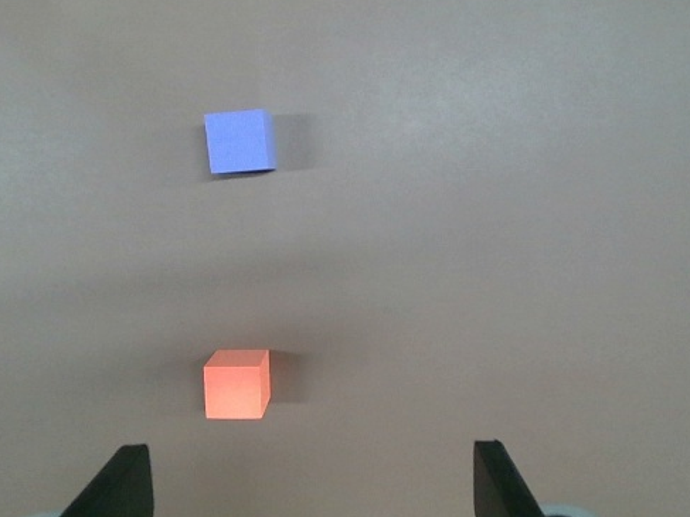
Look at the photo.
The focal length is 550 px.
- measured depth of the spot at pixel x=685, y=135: 0.595 m
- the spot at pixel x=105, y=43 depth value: 0.598 m
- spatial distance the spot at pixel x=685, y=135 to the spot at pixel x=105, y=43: 0.646 m
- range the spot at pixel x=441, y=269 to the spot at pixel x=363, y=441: 0.231 m
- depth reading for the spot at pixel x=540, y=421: 0.657 m
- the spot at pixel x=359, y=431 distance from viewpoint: 0.667 m
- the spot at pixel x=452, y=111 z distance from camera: 0.599 m
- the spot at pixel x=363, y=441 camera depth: 0.669 m
